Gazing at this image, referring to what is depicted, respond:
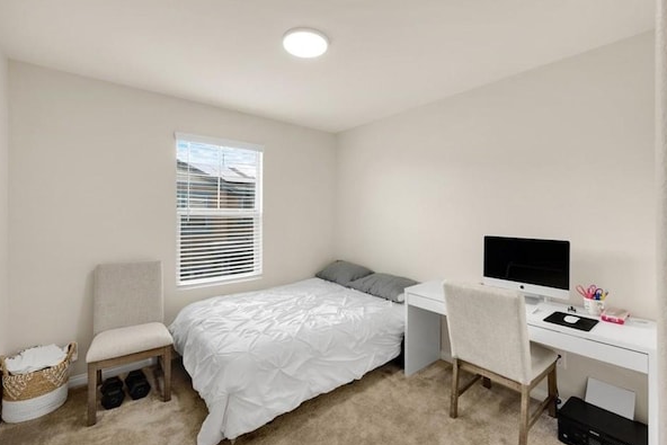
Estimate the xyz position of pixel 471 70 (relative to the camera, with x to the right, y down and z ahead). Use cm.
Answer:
(108, -120, 246)

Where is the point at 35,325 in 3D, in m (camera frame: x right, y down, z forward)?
(-2.30, 0.79, 2.35)

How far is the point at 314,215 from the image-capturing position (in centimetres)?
409

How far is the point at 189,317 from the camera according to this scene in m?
2.59

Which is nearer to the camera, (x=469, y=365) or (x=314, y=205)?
(x=469, y=365)

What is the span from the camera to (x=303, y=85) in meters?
2.70

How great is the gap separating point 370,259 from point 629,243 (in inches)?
91.5

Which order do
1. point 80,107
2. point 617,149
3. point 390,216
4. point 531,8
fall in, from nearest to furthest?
point 531,8, point 617,149, point 80,107, point 390,216

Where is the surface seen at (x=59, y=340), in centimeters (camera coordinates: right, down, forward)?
(-220, 95, 244)

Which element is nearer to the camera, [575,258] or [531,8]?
[531,8]

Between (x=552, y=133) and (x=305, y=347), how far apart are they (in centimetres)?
242

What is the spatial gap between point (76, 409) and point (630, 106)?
4317 millimetres

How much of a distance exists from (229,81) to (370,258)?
7.98 ft

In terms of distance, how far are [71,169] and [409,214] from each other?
10.2 feet

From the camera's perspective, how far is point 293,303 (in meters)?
2.94

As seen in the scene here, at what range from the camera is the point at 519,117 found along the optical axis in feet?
8.33

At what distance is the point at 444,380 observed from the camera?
266cm

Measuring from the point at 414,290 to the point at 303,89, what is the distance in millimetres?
2035

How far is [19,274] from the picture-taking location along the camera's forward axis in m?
2.29

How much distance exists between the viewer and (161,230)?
290 cm

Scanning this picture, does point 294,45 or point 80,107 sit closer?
point 294,45

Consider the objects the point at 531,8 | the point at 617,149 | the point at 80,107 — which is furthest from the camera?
the point at 80,107

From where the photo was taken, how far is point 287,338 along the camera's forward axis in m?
2.18
